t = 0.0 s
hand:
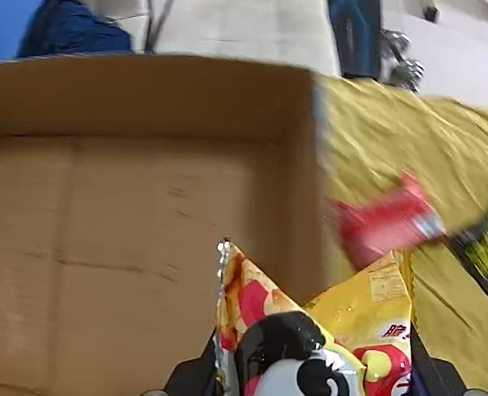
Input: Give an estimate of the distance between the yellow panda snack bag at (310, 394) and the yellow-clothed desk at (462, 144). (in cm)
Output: about 37.8 cm
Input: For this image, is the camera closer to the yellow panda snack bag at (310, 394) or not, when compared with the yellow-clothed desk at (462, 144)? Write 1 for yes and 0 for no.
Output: 1
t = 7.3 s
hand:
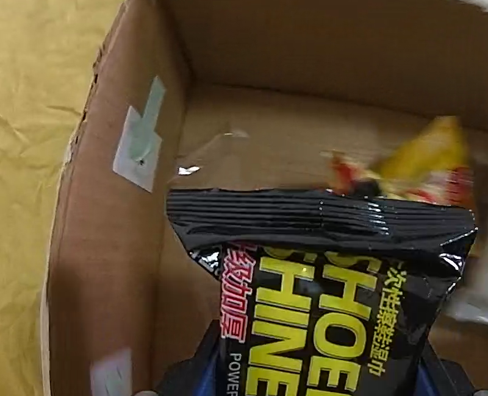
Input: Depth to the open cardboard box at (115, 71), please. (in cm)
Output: about 13.4 cm
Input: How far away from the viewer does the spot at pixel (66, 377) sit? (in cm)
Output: about 11.9 cm
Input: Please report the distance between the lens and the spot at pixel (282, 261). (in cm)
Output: about 9.7 cm
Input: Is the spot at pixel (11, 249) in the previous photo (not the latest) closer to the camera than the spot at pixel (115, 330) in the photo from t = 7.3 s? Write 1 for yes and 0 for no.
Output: 0
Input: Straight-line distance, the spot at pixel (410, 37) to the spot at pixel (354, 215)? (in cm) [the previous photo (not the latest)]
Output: about 146.1 cm
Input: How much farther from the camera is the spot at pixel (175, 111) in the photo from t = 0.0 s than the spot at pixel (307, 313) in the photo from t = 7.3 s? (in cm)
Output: 19.9 cm
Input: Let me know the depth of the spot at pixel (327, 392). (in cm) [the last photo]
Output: about 9.3 cm
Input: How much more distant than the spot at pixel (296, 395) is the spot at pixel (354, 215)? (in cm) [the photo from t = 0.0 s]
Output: about 23.4 cm
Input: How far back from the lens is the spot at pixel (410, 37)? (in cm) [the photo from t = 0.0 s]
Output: about 142.2 cm
